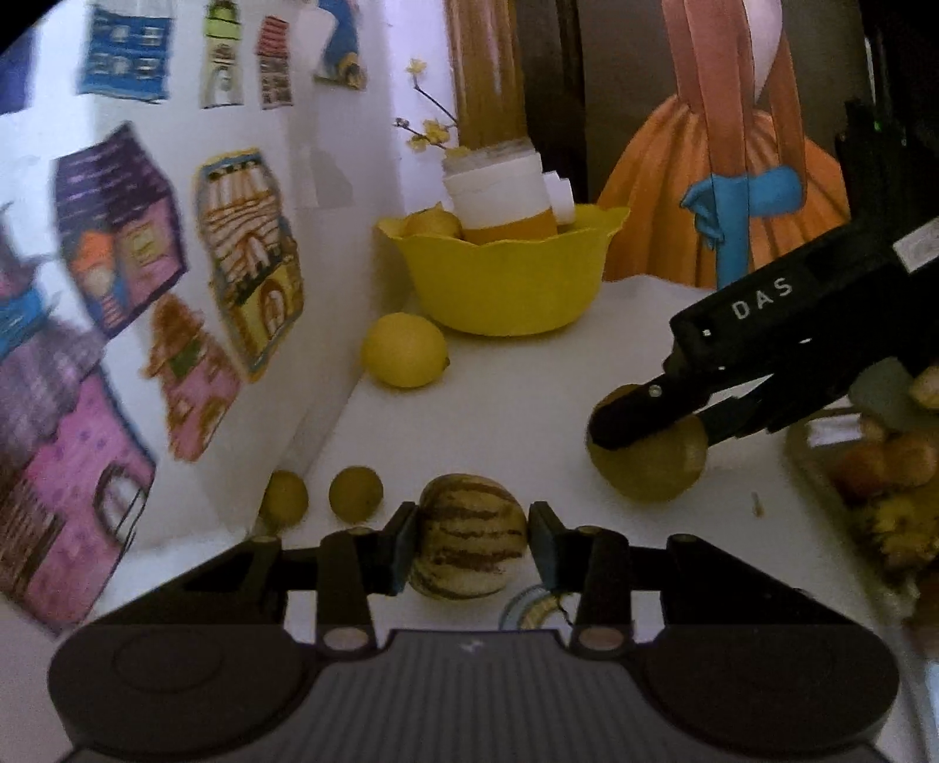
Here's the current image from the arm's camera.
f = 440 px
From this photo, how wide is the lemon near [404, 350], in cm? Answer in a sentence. From the image, the width of the lemon near [404, 350] is estimated at 6.5 cm.
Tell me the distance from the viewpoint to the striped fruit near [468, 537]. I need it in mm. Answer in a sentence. The camera sees the striped fruit near [468, 537] at a depth of 136 mm.
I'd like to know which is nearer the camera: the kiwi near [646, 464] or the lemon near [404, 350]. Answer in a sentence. Of the kiwi near [646, 464] and the lemon near [404, 350], the camera is closer to the kiwi.
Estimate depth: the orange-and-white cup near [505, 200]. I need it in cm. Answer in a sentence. Along the camera's viewing axis, the orange-and-white cup near [505, 200] is 31.7 cm out.
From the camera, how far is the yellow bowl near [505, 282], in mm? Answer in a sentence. From the lens, the yellow bowl near [505, 282] is about 314 mm away.
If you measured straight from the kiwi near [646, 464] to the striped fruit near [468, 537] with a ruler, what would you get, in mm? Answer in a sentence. The Euclidean distance from the kiwi near [646, 464] to the striped fruit near [468, 537] measures 88 mm.
